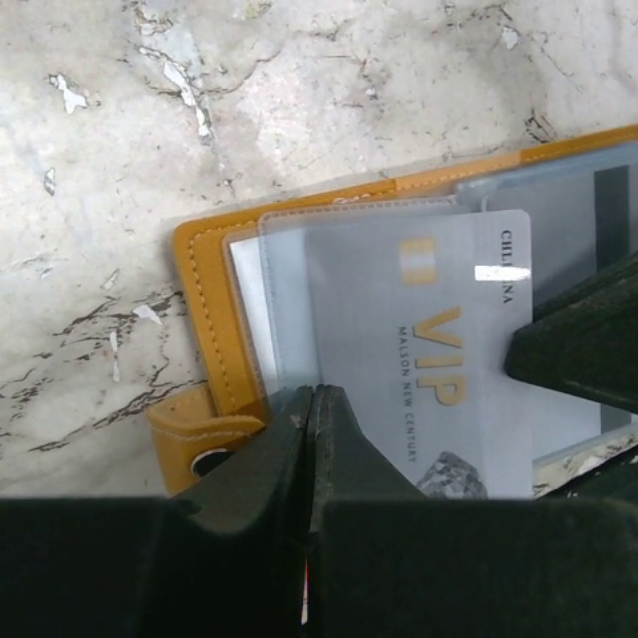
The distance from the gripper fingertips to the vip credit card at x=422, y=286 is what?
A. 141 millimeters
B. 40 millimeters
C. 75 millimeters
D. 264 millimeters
B
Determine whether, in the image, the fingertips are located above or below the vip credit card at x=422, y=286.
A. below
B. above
A
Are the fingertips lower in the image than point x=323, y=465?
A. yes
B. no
B
